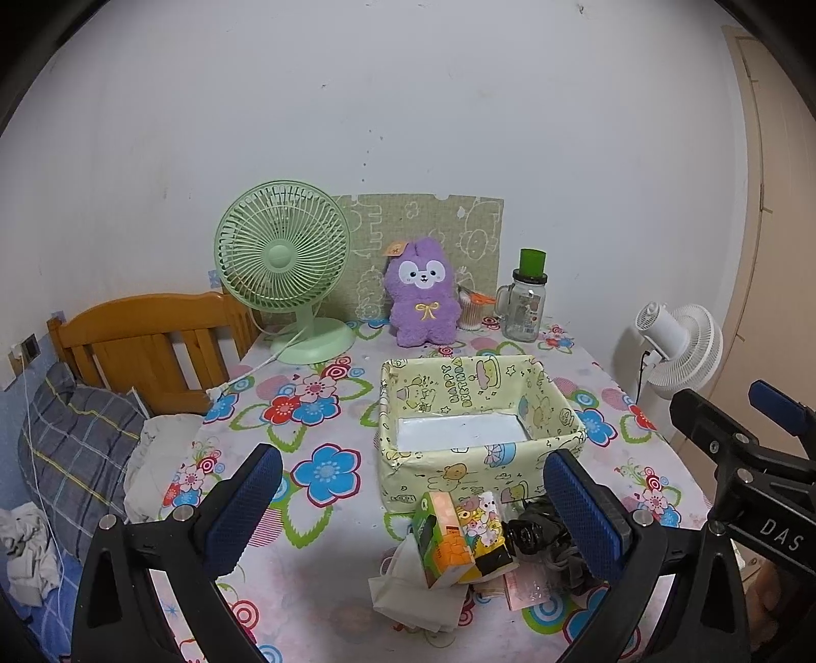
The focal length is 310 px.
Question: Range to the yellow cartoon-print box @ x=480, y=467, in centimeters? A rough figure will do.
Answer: 25 centimeters

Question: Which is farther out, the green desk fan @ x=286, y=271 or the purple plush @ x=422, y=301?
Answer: the purple plush

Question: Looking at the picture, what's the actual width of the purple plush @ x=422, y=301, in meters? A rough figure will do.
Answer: 0.13 meters

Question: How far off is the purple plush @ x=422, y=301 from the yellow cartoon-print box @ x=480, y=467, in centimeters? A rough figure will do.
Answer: 38 centimeters

